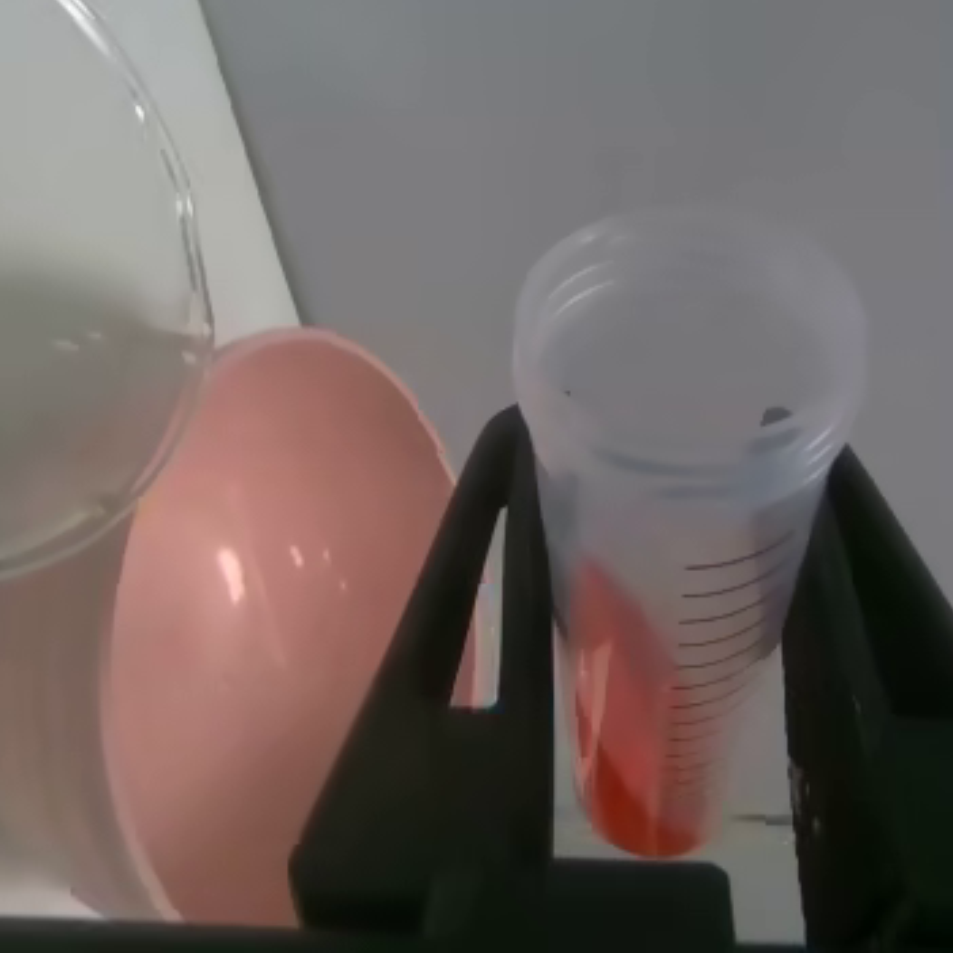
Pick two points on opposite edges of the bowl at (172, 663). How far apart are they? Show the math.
Physical span ≈ 12.5 cm
Edge pixels: (84, 900), (290, 331)
Apparent span = √((290 - 84)² + (900 - 331)²) = 605 px
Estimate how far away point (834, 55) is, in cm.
25.4
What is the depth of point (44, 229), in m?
0.233
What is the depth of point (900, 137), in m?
0.258
